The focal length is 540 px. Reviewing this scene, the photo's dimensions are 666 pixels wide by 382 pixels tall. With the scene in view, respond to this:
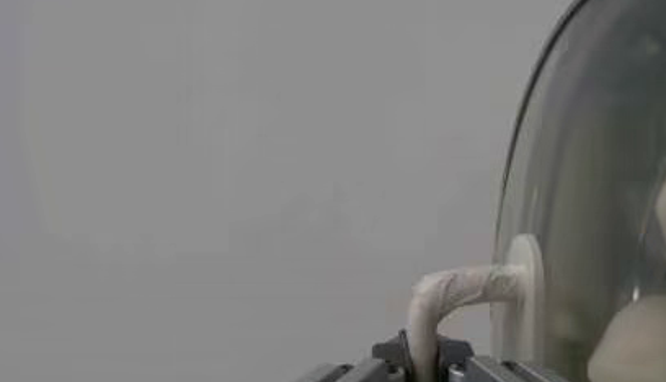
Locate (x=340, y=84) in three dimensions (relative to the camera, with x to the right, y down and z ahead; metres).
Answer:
(0.009, -0.101, 0.521)

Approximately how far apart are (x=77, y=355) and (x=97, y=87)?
0.813 ft

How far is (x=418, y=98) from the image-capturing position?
518mm

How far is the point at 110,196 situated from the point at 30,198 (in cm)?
6.8

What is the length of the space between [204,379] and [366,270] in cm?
18.3

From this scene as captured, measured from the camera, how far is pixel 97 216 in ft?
1.705

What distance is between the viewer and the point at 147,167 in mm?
522

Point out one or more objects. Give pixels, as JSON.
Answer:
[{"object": "glass cover", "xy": [630, 116]}]

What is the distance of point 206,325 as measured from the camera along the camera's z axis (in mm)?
512

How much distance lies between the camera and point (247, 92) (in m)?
0.523

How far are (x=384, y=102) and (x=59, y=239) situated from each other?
1.072 feet

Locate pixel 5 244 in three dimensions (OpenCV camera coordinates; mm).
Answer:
(-294, 49, 513)

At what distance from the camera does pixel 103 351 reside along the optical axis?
51.3 centimetres

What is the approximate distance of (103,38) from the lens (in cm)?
52.5

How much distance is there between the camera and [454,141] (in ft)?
1.687
